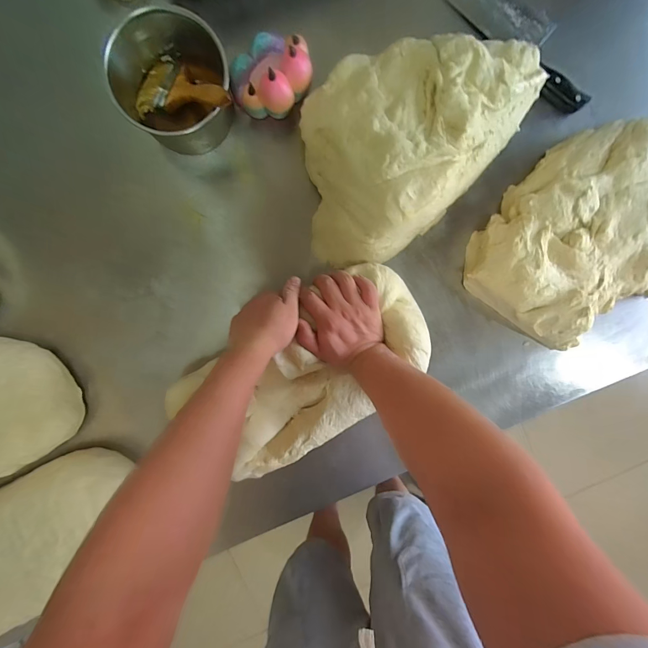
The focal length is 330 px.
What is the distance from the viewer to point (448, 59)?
0.417 meters

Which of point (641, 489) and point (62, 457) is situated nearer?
point (62, 457)

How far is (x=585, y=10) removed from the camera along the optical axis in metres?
0.580

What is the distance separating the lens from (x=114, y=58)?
0.415 m

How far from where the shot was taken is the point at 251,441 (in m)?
0.488

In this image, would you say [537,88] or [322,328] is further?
[537,88]

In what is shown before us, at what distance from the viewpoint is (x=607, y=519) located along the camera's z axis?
1725mm

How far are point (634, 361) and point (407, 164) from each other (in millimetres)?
570

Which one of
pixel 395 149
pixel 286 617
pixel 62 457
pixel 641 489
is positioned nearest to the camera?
pixel 395 149

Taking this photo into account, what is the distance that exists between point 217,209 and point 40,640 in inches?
20.66

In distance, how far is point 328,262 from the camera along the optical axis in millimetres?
552

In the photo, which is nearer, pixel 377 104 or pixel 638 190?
pixel 377 104

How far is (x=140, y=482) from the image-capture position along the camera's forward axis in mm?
274

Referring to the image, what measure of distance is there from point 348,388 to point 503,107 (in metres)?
0.456

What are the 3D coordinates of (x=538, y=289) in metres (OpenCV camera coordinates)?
(0.322, -0.052, 0.490)

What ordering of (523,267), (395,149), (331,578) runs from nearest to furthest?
(395,149) → (523,267) → (331,578)

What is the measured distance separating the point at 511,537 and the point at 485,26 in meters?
0.707

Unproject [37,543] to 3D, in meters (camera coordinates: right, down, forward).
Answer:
(-0.410, 0.314, 0.467)

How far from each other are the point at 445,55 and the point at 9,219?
2.420ft

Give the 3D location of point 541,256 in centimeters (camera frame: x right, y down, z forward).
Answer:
(32.2, -9.9, 48.2)

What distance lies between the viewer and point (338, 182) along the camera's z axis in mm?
475

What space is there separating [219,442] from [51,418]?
396mm

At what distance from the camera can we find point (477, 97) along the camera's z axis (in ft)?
1.389
